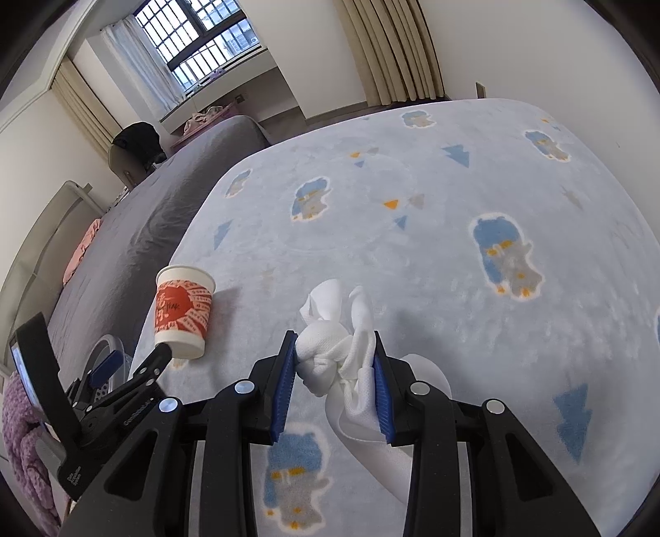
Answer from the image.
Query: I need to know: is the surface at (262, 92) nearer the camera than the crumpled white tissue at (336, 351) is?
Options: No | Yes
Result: No
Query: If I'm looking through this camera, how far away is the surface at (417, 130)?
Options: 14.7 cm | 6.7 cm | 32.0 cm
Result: 32.0 cm
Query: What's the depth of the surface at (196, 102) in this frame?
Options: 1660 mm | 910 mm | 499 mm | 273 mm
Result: 1660 mm
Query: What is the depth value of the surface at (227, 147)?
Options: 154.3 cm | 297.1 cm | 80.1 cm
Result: 80.1 cm
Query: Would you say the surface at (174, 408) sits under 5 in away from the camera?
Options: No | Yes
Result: Yes
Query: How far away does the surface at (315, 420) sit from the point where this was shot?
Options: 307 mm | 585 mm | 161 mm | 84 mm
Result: 161 mm
